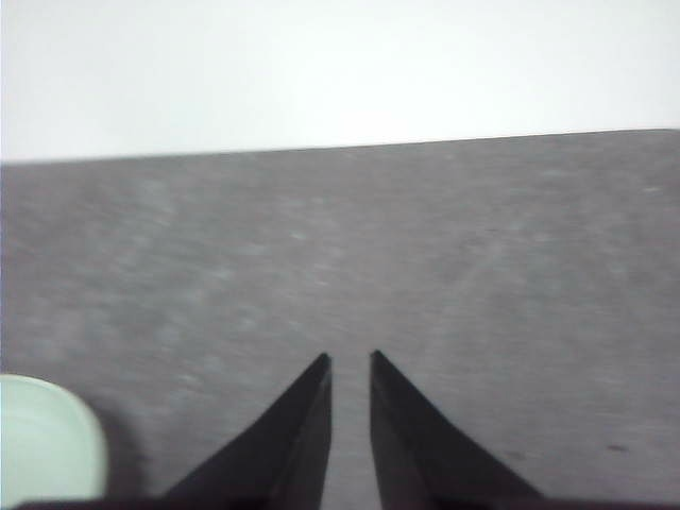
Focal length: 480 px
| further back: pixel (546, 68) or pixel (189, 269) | pixel (546, 68) |
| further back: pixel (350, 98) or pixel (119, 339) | pixel (350, 98) |
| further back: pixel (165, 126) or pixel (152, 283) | pixel (165, 126) |
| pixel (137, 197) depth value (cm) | 57.5 |
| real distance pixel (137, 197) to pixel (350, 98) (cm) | 30.9 |
